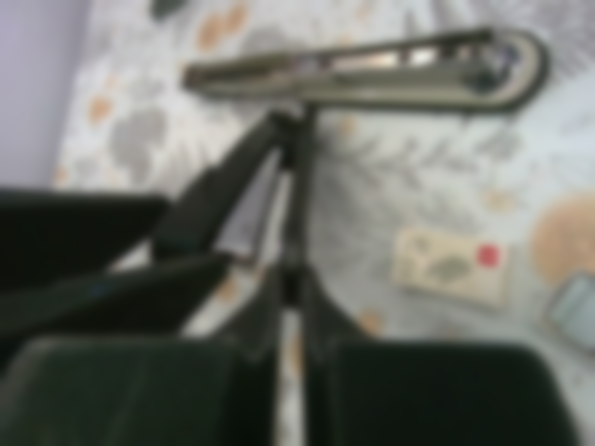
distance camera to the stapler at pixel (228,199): 161 mm.
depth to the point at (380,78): 217 mm.
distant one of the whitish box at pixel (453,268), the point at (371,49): The point at (371,49).
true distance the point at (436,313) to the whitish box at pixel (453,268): 35 mm.
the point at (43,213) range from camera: 138 mm.
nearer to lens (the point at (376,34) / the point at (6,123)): The point at (376,34).
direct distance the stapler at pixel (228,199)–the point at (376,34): 164 mm.
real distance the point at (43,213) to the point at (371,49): 187 mm.
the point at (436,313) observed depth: 202 mm.
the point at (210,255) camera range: 138 mm.
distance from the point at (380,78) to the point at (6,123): 658 mm.
